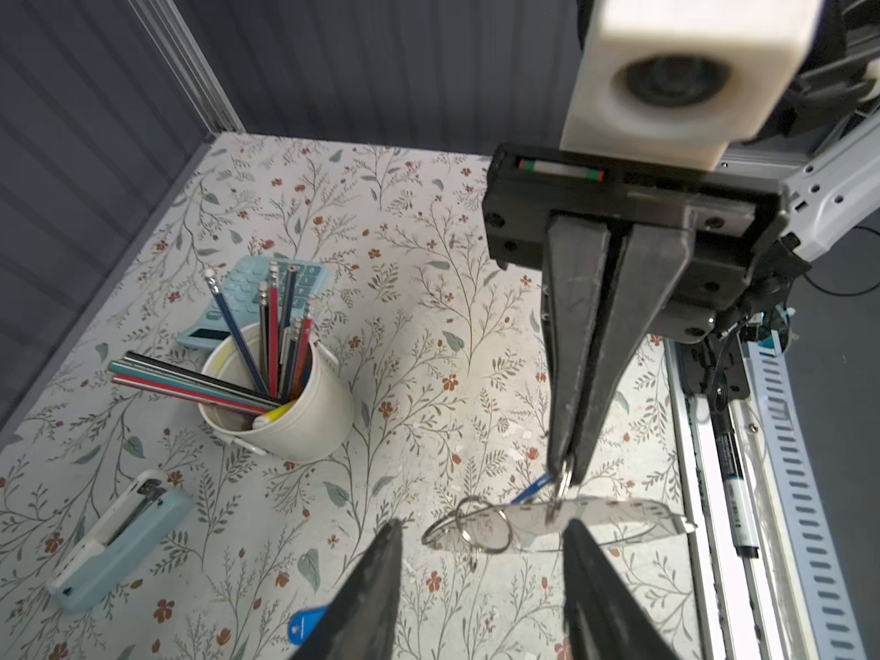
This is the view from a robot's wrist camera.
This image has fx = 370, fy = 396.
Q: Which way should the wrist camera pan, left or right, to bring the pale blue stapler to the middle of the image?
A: Left.
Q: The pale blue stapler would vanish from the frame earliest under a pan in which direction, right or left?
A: Right.
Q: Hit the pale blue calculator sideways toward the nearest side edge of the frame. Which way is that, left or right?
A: Left.
